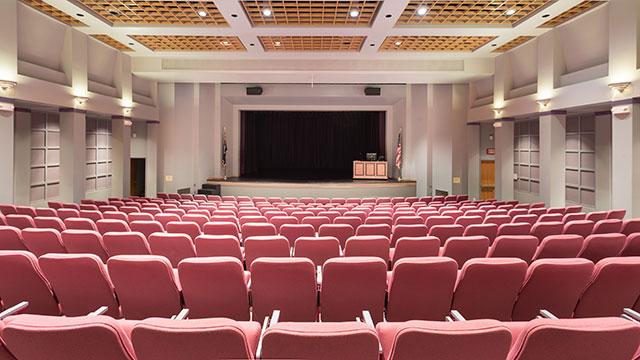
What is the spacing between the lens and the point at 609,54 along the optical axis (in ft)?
32.4

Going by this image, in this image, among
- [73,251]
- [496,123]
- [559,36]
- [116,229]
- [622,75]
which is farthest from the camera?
[496,123]

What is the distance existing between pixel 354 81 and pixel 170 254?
1377 cm

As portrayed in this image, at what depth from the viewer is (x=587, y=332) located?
5.50ft

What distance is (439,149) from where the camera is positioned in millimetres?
17875

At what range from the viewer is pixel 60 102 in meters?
11.6

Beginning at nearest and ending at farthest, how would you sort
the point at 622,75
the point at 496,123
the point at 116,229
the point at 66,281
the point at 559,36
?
the point at 66,281
the point at 116,229
the point at 622,75
the point at 559,36
the point at 496,123

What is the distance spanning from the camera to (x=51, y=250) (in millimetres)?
4895

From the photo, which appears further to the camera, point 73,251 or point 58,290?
point 73,251

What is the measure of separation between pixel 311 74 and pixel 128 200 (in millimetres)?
7917

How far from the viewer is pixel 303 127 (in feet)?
92.8

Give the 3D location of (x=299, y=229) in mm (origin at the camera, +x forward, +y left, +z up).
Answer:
(5719, 269, -649)

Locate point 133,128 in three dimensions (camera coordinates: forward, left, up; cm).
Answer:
(1764, 755, 208)

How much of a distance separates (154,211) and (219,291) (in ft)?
19.1

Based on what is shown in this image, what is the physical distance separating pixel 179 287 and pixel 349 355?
214 cm

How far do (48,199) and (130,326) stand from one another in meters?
13.1

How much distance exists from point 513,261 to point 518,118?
43.2 ft

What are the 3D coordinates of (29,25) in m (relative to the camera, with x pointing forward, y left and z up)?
(10.73, 7.15, 3.80)

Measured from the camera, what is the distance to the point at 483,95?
16812 millimetres

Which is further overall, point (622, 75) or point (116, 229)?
point (622, 75)

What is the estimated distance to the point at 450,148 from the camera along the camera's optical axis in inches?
693

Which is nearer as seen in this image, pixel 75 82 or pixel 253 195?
pixel 75 82

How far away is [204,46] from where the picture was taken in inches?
567
